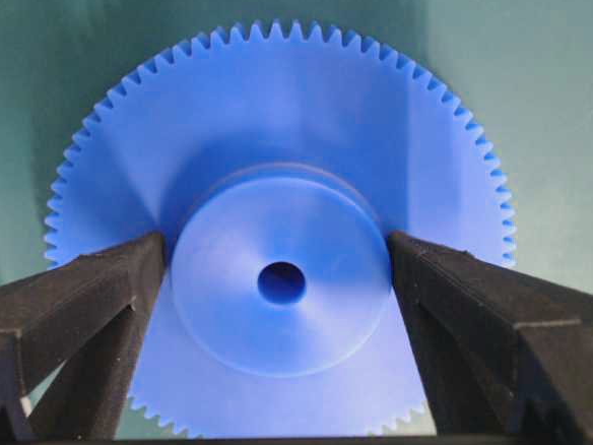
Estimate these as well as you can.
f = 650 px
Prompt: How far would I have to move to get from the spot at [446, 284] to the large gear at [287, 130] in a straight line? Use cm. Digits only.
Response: 6.6

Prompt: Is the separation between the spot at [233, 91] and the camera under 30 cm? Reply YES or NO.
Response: YES

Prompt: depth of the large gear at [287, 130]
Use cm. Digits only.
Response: 16.6

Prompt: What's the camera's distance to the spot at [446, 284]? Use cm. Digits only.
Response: 11.8

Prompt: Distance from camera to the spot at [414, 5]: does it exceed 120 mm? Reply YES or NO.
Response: YES

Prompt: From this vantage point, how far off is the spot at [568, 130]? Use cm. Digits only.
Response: 18.1

